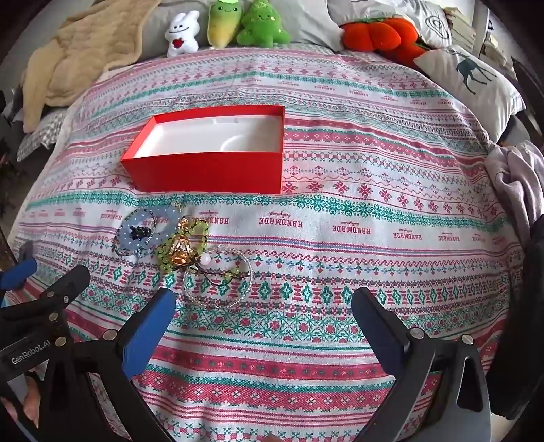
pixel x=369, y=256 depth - 184 mm
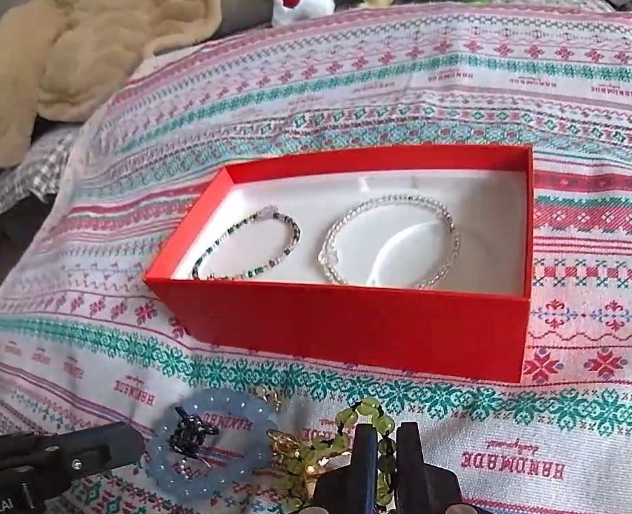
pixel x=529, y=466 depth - 120 mm
